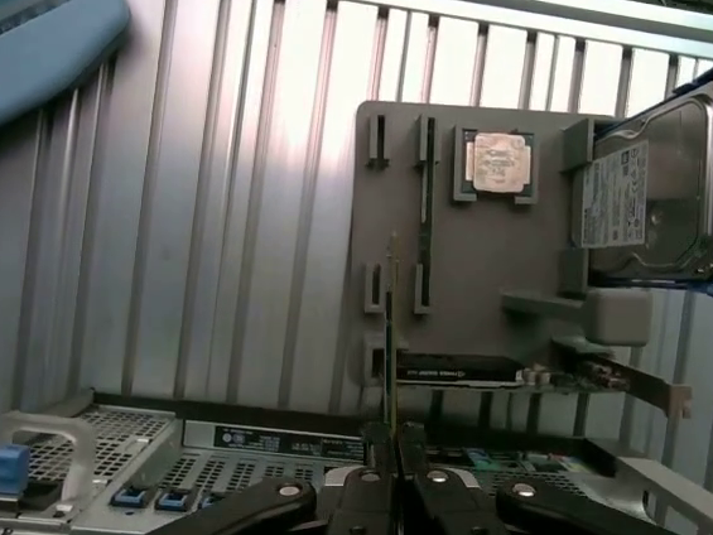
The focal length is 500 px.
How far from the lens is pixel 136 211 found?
0.373 metres

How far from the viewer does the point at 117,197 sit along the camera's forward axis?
1.222ft

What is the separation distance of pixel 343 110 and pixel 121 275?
0.209 m

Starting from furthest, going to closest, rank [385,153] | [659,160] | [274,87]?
[274,87]
[385,153]
[659,160]

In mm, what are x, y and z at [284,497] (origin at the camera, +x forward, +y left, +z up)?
(94, 14, -44)

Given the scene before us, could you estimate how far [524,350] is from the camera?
0.383 m

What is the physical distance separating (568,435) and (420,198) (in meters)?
0.224

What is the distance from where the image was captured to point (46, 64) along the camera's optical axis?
334 millimetres

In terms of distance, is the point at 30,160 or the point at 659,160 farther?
the point at 30,160

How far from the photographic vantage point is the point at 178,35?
37.8cm

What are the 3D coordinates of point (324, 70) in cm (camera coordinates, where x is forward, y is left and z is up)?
(38.5, 2.4, 15.1)

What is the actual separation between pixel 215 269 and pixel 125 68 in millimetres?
164

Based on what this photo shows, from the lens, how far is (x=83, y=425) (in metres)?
0.239

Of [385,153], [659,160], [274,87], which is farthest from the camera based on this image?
[274,87]

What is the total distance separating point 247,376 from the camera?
1.230 ft

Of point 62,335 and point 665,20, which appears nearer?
point 62,335

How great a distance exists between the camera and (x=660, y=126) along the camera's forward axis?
0.926 ft

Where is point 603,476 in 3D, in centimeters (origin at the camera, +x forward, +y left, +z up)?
(34.2, -17.5, -14.8)

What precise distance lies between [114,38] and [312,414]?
0.991 ft

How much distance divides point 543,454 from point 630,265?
0.517 ft

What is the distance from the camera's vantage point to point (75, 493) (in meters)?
0.228

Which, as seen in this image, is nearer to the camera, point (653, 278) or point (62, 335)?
point (653, 278)

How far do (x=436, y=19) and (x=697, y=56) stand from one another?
217mm
